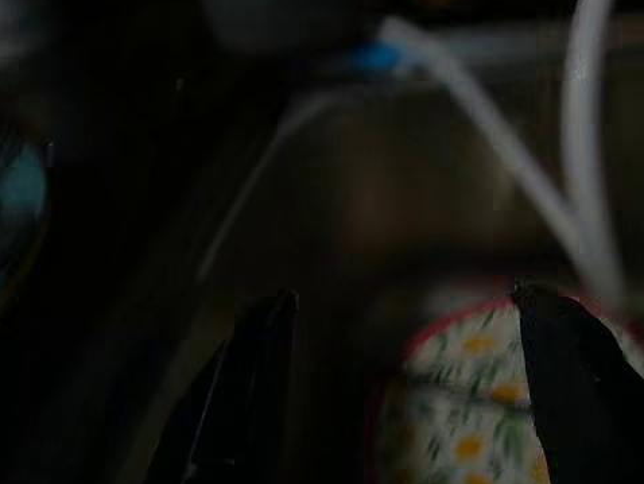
[INFO] Euclidean distance the surface at (x=328, y=77) to the surface at (x=464, y=473): 24.8cm
[INFO] the surface at (x=464, y=473) distance from viewpoint: 31.2cm
[INFO] camera range to the surface at (x=375, y=345): 39.2cm
